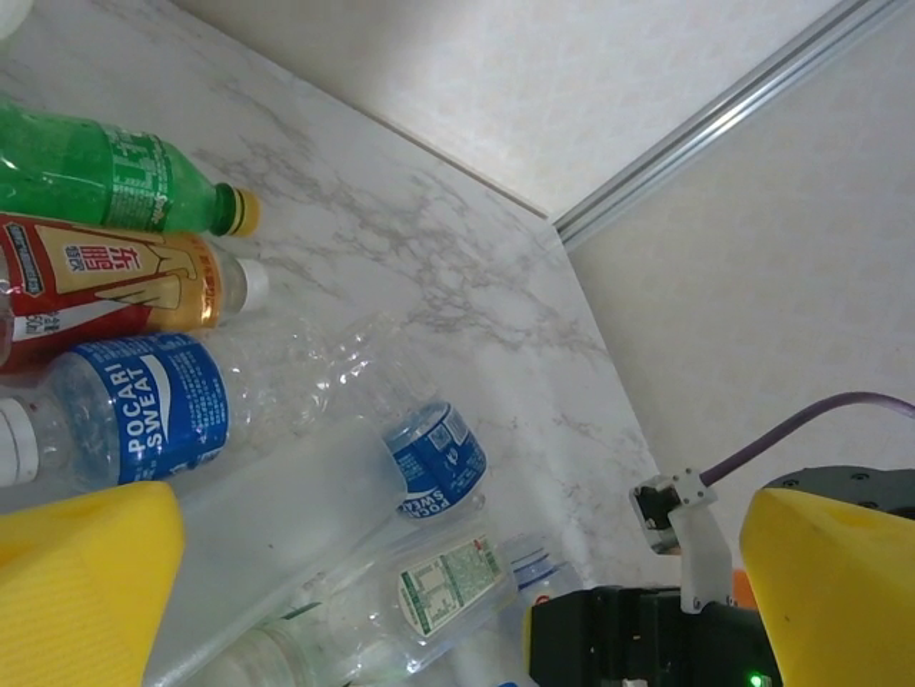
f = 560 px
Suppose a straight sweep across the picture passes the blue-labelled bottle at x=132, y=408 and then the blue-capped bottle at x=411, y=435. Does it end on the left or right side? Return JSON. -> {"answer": "right"}
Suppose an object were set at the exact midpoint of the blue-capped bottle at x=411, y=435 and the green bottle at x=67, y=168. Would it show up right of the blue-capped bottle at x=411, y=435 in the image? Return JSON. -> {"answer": "no"}
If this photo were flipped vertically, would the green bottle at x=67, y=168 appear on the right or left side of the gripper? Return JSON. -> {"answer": "left"}
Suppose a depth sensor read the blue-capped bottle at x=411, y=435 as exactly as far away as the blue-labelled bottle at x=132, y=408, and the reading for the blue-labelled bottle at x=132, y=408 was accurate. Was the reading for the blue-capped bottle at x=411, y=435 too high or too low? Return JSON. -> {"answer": "too low"}
